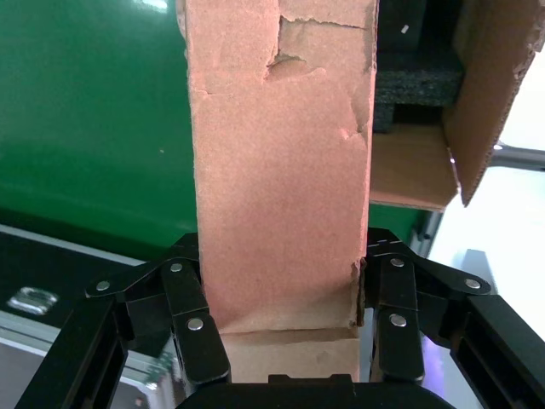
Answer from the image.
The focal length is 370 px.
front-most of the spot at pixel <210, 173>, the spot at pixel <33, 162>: spot at pixel <210, 173>
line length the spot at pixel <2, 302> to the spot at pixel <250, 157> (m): 0.75
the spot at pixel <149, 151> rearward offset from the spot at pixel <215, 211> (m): 0.54
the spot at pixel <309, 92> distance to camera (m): 0.11
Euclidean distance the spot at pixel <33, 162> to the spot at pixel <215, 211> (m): 0.80
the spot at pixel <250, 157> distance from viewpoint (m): 0.12
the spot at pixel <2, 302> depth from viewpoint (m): 0.65
